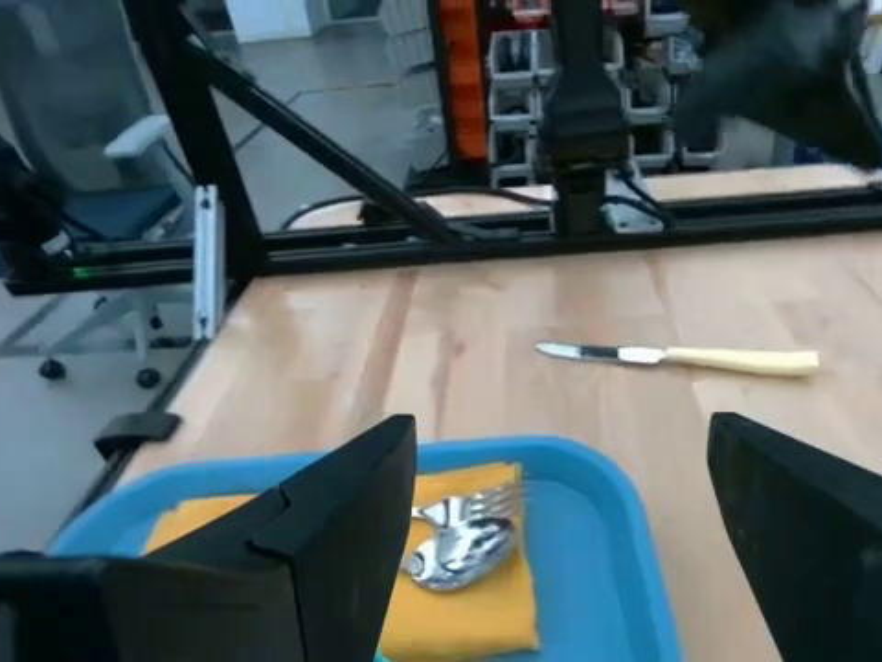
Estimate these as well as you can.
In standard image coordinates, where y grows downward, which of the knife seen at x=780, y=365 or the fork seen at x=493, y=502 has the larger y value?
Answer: the fork
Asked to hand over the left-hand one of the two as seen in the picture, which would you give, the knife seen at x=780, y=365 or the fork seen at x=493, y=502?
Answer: the fork
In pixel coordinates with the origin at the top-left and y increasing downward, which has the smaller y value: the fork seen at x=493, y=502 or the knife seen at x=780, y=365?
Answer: the knife
